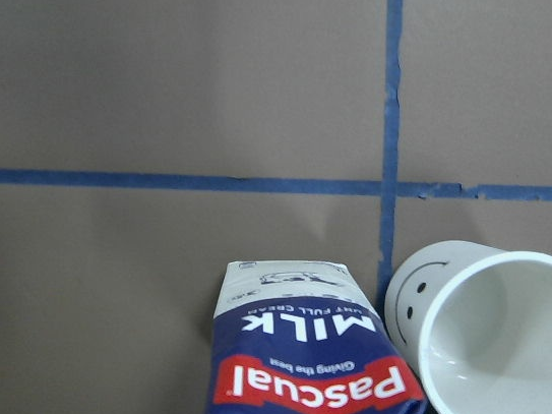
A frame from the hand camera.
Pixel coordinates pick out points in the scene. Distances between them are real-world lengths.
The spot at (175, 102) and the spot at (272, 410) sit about 0.208 meters from each other.
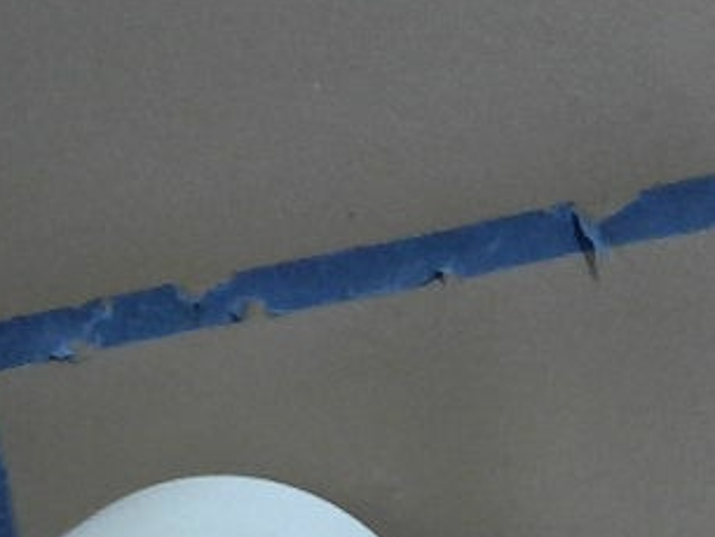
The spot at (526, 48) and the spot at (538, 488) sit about 0.083 meters from each other.
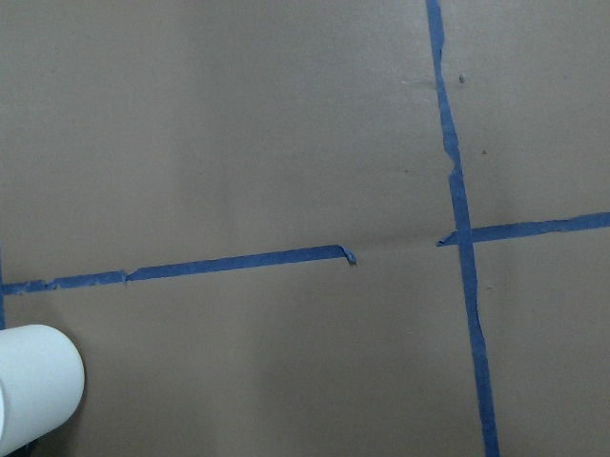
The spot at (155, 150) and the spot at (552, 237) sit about 0.309 meters from each other.
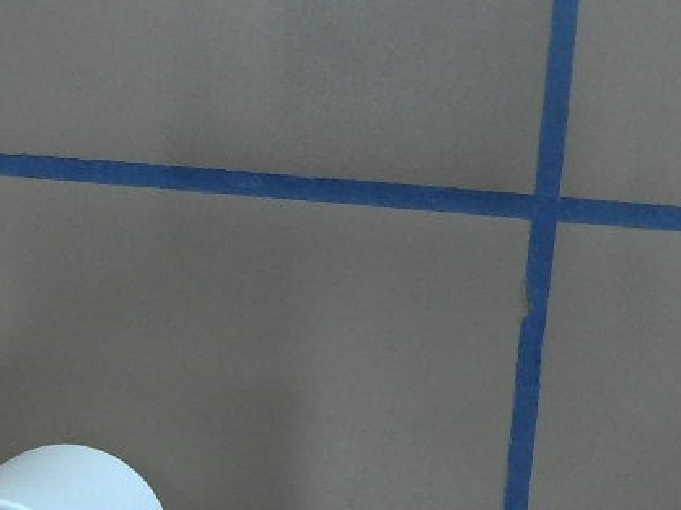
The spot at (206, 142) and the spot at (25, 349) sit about 0.118 meters from each other.
